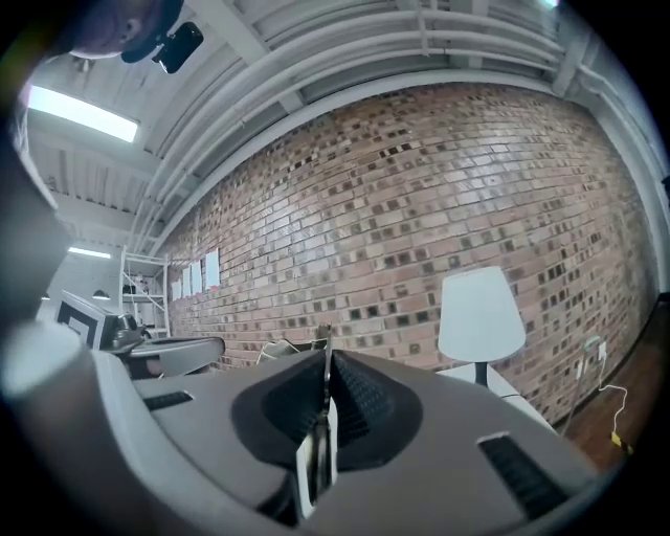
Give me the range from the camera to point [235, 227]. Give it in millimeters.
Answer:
~961 millimeters
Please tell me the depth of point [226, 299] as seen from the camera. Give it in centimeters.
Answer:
~91.3 centimeters
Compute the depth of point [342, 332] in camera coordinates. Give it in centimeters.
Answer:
~63.6 centimeters
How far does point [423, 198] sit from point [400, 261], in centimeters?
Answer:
~28.8 centimeters
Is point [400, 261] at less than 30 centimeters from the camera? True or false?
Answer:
False
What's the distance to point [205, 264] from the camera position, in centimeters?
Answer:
~105.0 centimeters
